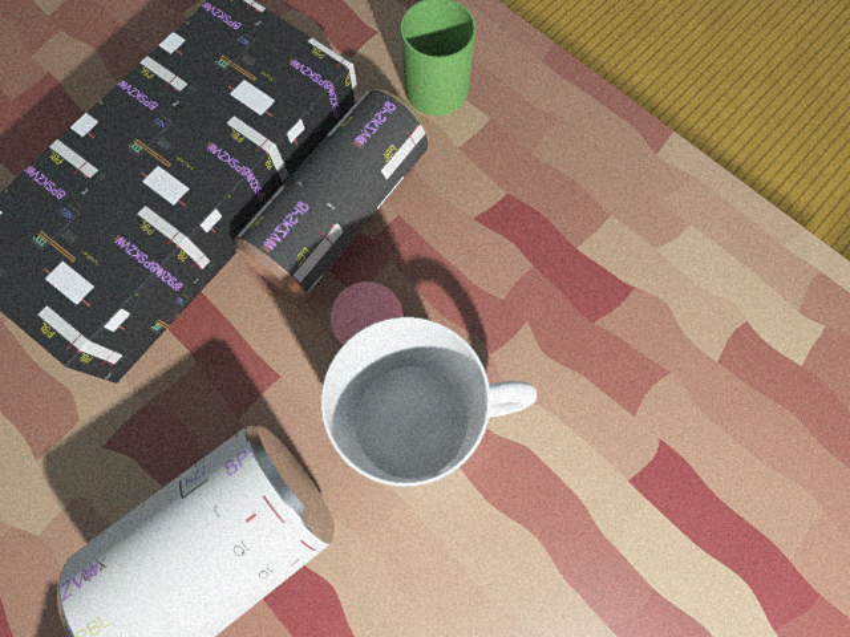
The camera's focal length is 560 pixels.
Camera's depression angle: 74 degrees
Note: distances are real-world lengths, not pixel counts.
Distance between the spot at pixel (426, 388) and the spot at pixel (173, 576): 16.1cm
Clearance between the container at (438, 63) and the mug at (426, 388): 17.9cm
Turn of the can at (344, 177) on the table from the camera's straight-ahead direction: 36 degrees
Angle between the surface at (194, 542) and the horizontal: 0 degrees
